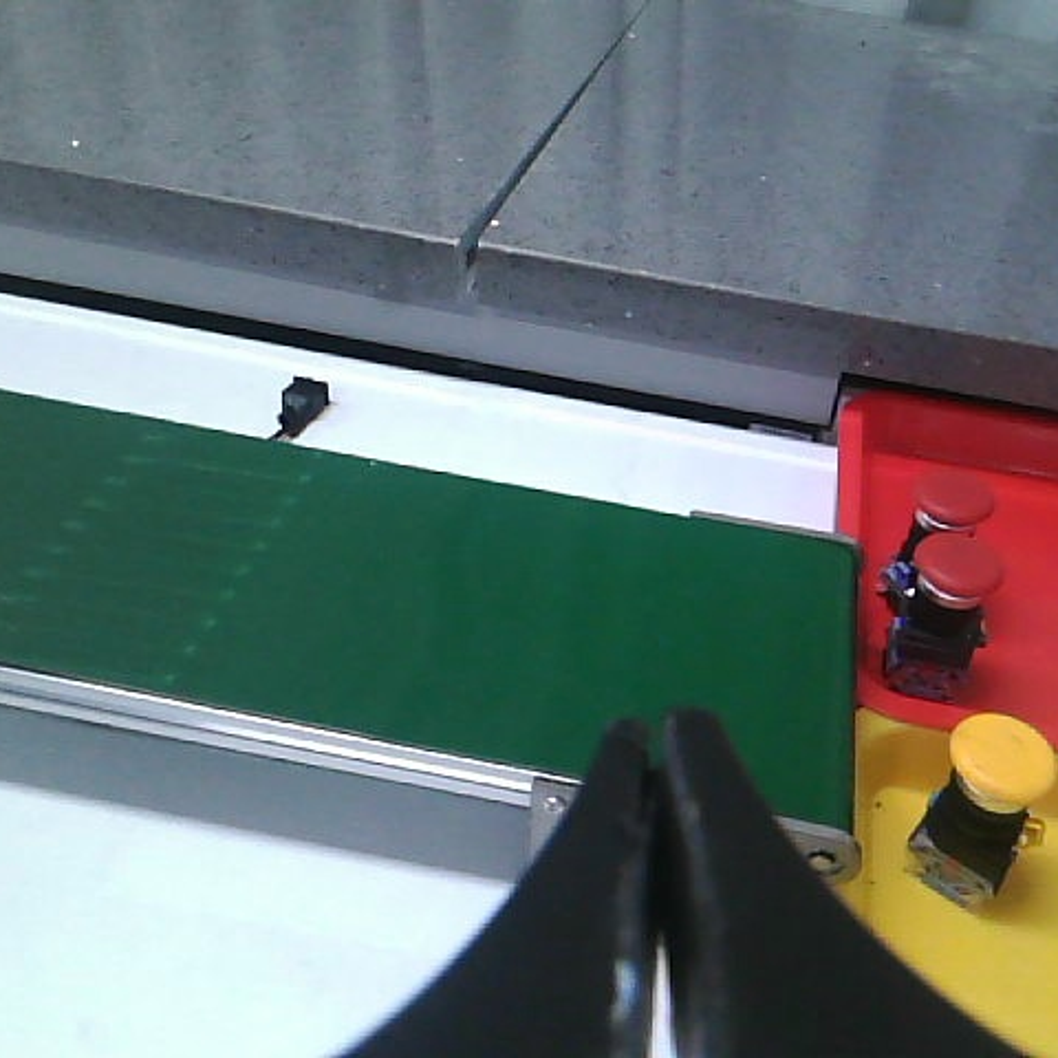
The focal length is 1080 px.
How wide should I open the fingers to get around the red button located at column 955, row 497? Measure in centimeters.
3.5
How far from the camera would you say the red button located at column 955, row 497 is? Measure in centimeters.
49.8
